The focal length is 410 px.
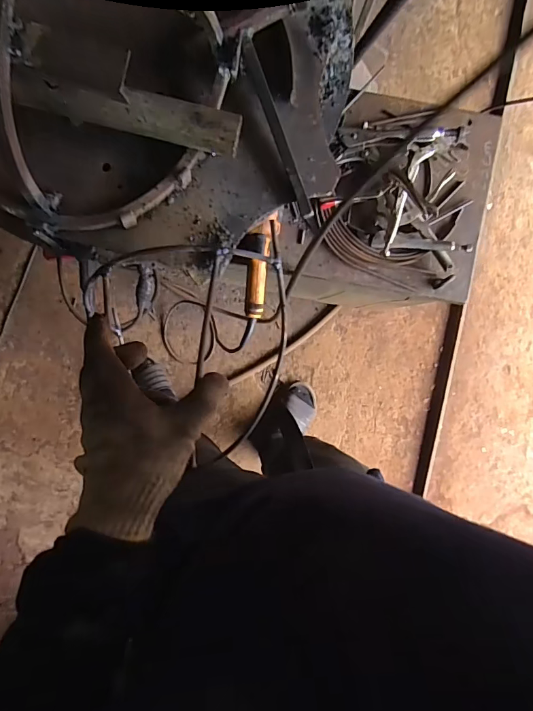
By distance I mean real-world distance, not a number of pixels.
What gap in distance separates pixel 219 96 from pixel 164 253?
14.1 centimetres

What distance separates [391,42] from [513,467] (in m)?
1.384

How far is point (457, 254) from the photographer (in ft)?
2.282

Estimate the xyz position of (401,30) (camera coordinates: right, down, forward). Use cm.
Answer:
(40.5, -97.7, 123.8)

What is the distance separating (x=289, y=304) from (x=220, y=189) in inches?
34.15

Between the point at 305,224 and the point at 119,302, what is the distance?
69.7cm

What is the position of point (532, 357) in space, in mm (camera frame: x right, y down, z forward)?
(867, 8, 1343)

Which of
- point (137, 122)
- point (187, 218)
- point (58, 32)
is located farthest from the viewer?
point (187, 218)

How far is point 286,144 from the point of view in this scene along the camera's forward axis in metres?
0.361

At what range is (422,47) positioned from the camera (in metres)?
1.246

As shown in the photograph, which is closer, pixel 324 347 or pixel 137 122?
pixel 137 122

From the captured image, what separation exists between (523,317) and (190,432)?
1357 millimetres

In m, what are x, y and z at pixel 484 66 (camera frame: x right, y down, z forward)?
(0.659, -0.875, 1.248)

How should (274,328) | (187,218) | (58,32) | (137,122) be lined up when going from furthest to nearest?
(274,328) → (187,218) → (137,122) → (58,32)

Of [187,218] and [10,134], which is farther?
[187,218]

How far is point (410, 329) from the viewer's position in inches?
49.81

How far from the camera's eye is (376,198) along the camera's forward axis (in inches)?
26.65

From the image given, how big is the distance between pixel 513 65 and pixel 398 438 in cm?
117.8

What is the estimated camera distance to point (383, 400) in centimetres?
126.6

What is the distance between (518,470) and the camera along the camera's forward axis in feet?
4.466

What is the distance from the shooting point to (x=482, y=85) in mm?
1267

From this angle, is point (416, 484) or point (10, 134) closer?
point (10, 134)

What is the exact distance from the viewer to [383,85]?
4.079 feet
